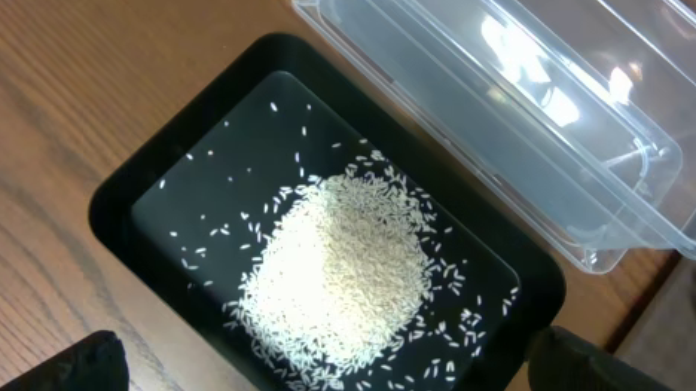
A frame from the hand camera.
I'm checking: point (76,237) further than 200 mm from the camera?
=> Yes.
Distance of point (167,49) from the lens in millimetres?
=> I'd say 354 mm.
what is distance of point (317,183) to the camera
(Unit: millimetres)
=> Point (317,183) sits about 350 mm away.
